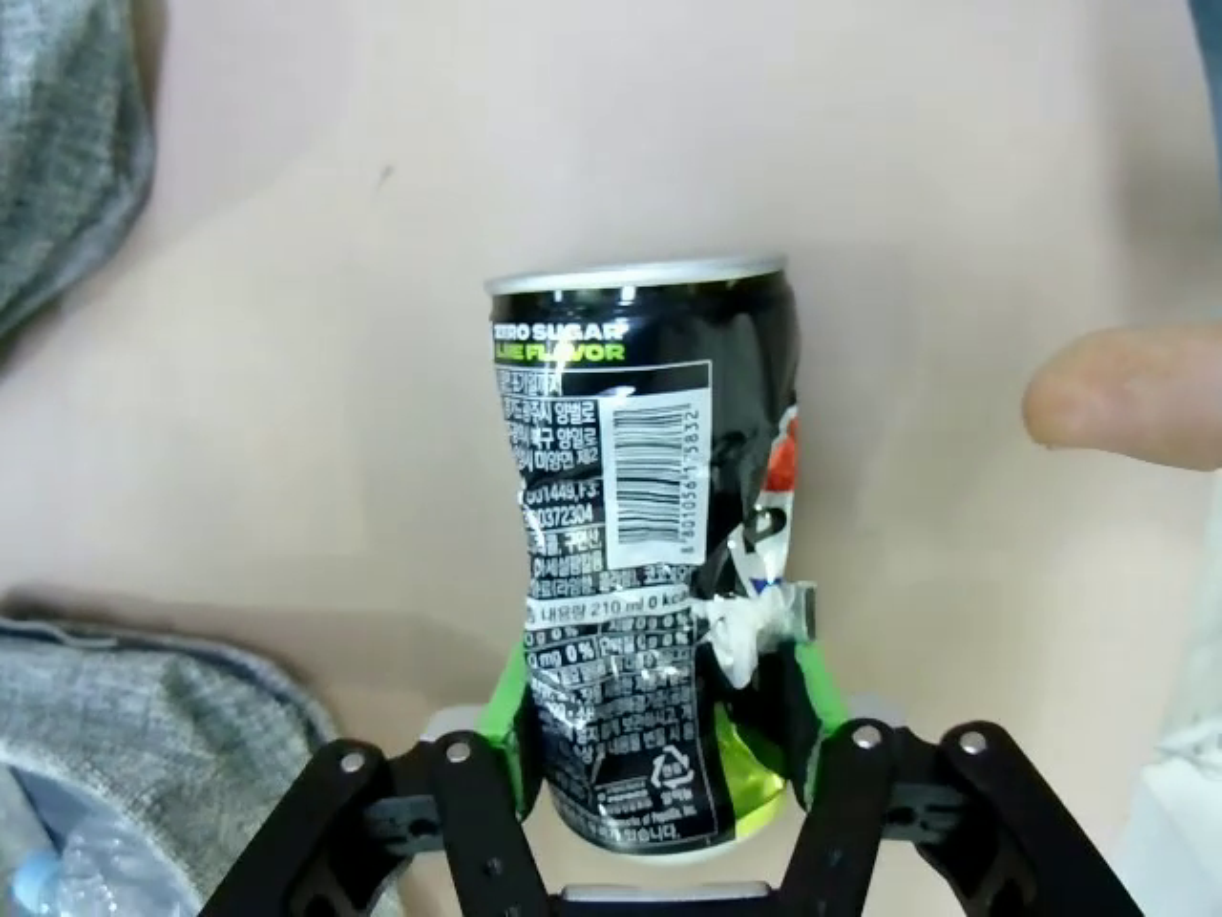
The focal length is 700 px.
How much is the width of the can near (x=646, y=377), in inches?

1.8 in.

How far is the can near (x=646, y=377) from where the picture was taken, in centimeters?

9.7 cm.

